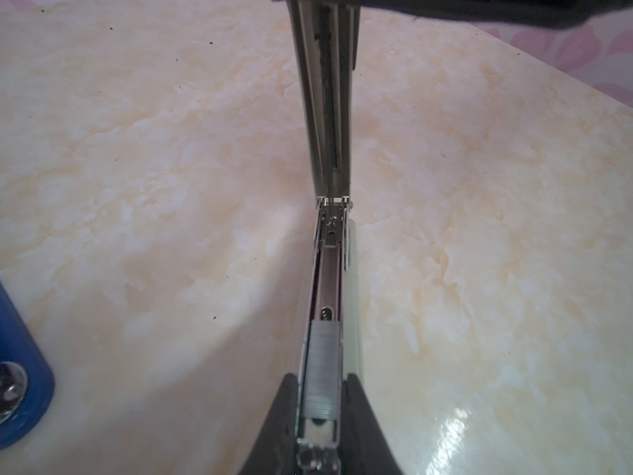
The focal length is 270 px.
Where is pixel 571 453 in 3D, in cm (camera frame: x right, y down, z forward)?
(14.7, 11.6, 15.2)

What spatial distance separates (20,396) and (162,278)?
0.252 ft

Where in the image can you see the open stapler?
(329, 263)

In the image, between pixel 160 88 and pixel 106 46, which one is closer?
pixel 160 88

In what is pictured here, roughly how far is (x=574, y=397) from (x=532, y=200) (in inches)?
6.26

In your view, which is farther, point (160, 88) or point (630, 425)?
point (160, 88)

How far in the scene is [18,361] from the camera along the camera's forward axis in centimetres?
13.5

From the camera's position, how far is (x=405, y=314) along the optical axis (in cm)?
18.0

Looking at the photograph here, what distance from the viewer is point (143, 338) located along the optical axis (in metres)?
0.15

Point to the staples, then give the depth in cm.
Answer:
[322, 370], 8.2 cm

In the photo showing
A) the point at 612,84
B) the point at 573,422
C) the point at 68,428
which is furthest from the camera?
the point at 612,84

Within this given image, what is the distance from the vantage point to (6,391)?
0.13m

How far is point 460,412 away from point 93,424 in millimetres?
196

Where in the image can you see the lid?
(327,103)

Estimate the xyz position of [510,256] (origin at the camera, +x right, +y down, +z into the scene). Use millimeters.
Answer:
(158, 14, 215)

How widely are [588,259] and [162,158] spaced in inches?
14.46

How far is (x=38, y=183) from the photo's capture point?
0.20 m

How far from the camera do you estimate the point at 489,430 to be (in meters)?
0.15

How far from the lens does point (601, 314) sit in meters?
0.20

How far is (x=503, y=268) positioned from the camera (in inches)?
8.20
